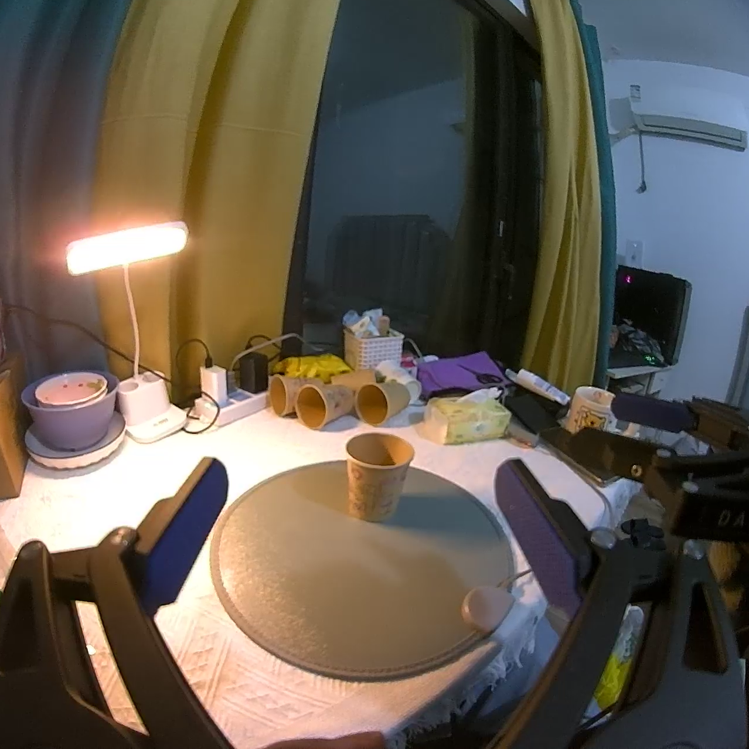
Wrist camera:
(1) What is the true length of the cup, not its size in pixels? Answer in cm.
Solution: 10.2cm
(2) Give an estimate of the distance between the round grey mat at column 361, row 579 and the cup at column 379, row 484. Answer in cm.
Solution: 10.0cm
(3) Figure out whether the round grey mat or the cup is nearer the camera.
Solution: The round grey mat
